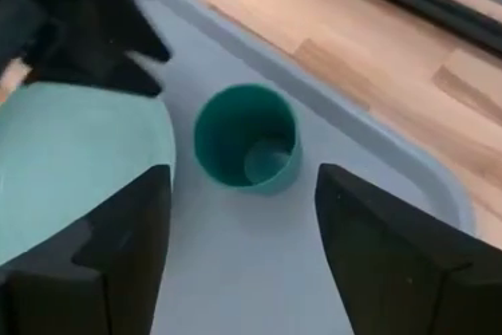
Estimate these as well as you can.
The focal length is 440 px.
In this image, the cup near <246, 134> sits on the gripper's right.
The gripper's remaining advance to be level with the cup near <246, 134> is 10.6 in.
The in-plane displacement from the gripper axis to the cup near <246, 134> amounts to 1.1 in to the right and 4.0 in down.
